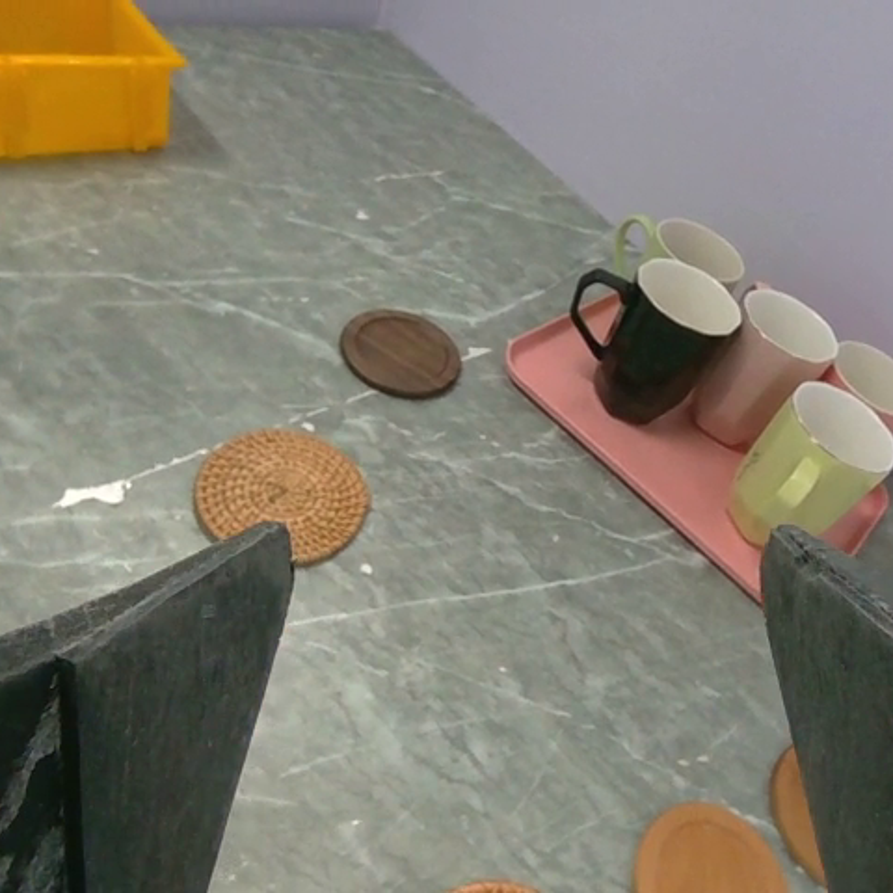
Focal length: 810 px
Input: I need the approach-axis distance from the fingertips to the orange coaster @ (702, 854). Measure in cm.
Output: Approximately 2.7 centimetres
Input: Is the orange coaster @ (702, 854) leftwards compared to the claw? (Y/N)
Output: N
